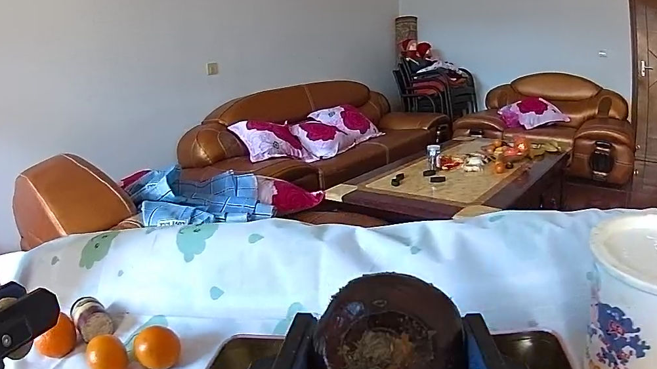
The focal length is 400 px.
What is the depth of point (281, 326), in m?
0.299
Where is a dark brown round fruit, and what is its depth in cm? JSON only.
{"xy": [386, 358], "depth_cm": 9.4}
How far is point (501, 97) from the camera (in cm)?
362.8
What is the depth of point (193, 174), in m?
1.944
